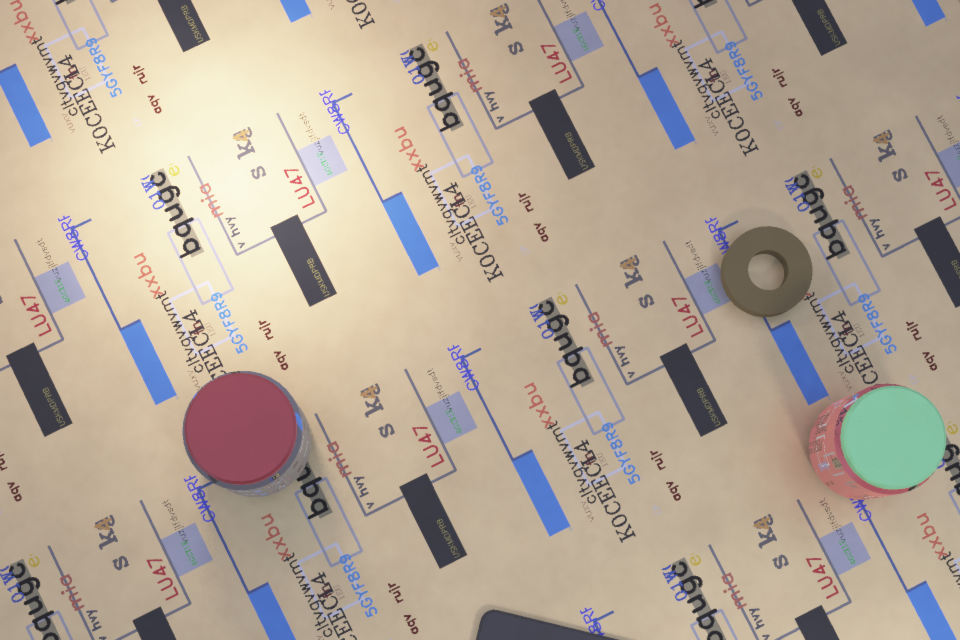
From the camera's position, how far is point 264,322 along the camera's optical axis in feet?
5.25

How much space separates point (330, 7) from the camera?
1.64 m

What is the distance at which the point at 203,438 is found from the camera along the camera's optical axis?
1443 millimetres

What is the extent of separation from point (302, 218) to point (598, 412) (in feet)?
0.92

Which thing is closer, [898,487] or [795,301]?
[898,487]

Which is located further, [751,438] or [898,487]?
[751,438]

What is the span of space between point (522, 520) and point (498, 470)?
4.3 cm

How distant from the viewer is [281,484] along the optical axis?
1.53m

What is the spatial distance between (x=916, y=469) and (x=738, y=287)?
21.4 centimetres

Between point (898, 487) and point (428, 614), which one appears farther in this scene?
point (428, 614)

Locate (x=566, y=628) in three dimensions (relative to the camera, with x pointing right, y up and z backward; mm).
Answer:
(67, -239, -1569)

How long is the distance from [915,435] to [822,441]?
85 millimetres

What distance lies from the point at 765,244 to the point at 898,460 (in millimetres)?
219

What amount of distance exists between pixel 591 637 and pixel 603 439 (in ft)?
0.51

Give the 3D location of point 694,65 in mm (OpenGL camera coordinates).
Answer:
(173, 205, -1637)

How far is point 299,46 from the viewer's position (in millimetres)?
1630

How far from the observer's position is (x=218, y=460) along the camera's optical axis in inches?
56.76

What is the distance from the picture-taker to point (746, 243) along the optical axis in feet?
5.25

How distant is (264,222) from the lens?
5.285 ft

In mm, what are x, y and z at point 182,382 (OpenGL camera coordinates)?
(-234, -49, -1593)

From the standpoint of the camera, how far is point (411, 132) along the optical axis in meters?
1.62
